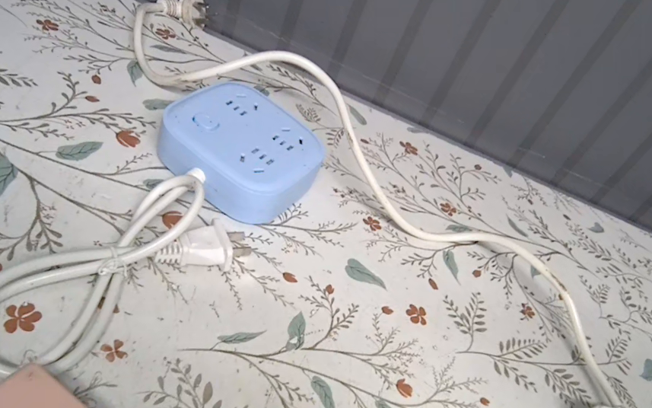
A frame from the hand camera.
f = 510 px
(1) Tell me the distance from the viewpoint to pixel (x=200, y=238).
Options: 45 centimetres | 30 centimetres
Solution: 30 centimetres
(2) Which is nearer in depth, pixel (x=92, y=338) or pixel (x=165, y=144)?
Options: pixel (x=165, y=144) | pixel (x=92, y=338)
Solution: pixel (x=92, y=338)
(3) Which one's further back, pixel (x=398, y=226) or pixel (x=380, y=328)?
Options: pixel (x=380, y=328) | pixel (x=398, y=226)
Solution: pixel (x=398, y=226)
(4) Depth-wise, which is further back, pixel (x=376, y=11) or pixel (x=427, y=324)?
Options: pixel (x=376, y=11) | pixel (x=427, y=324)
Solution: pixel (x=376, y=11)
